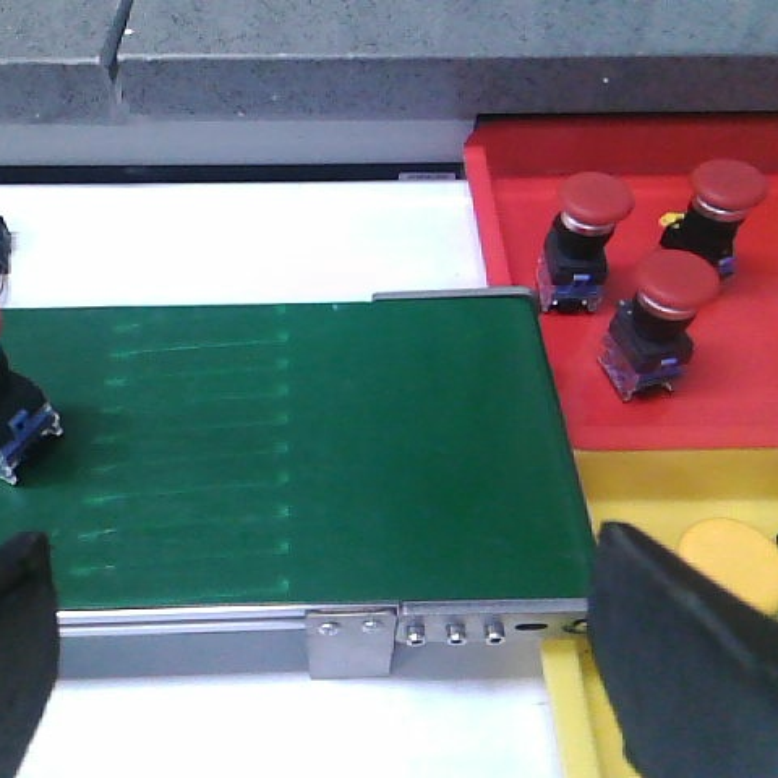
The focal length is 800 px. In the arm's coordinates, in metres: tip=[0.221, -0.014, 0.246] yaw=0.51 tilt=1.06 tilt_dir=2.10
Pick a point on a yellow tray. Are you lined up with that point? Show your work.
Yellow tray: pixel (660, 493)
Where the gripper would land if it went straight down: below the image
Offset right in the image ≈ 0.146 m
Offset up in the image ≈ 0.149 m
Image right, in the arm's axes = (cos(yaw), sin(yaw)) = (cos(0.51), sin(0.51)) = (0.873, 0.488)
Image up, in the arm's axes = (-sin(yaw), cos(yaw)) = (-0.488, 0.873)
Move = offset right · image right + offset up · image up = 0.146 · (0.873, 0.488) + 0.149 · (-0.488, 0.873) = (0.055, 0.201) m
Goal = tip + move = (0.221, -0.014) + (0.055, 0.201) = (0.276, 0.187) m
Distance to move = √(0.055² + 0.201²) = 0.208 m
Lined up (within 0.02 m)? 0.208 ≥ 0.02, so no
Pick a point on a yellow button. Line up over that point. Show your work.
Yellow button: pixel (725, 550)
Where the gripper would land if it went straight down: below the image
Offset right in the image ≈ 0.134 m
Offset up in the image ≈ 0.084 m
Image right, in the arm's axes = (cos(yaw), sin(yaw)) = (cos(0.51), sin(0.51)) = (0.873, 0.488)
Image up, in the arm's axes = (-sin(yaw), cos(yaw)) = (-0.488, 0.873)
Move = offset right · image right + offset up · image up = 0.134 · (0.873, 0.488) + 0.084 · (-0.488, 0.873) = (0.076, 0.139) m
Goal = tip + move = (0.221, -0.014) + (0.076, 0.139) = (0.297, 0.125) m
Distance to move = √(0.076² + 0.139²) = 0.158 m
Lined up to begin with (within 0.02 m)? 0.158 ≥ 0.02, so no
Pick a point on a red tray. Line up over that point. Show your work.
Red tray: pixel (762, 384)
Where the gripper would land if it went straight down: below the image
Offset right in the image ≈ 0.219 m
Offset up in the image ≈ 0.215 m
Image right, in the arm's axes = (cos(yaw), sin(yaw)) = (cos(0.51), sin(0.51)) = (0.873, 0.488)
Image up, in the arm's axes = (-sin(yaw), cos(yaw)) = (-0.488, 0.873)
Move = offset right · image right + offset up · image up = 0.219 · (0.873, 0.488) + 0.215 · (-0.488, 0.873) = (0.086, 0.295) m
Goal = tip + move = (0.221, -0.014) + (0.086, 0.295) = (0.307, 0.281) m
Distance to move = √(0.086² + 0.295²) = 0.307 m
Lined up to begin with (within 0.02 m)? 0.307 ≥ 0.02, so no
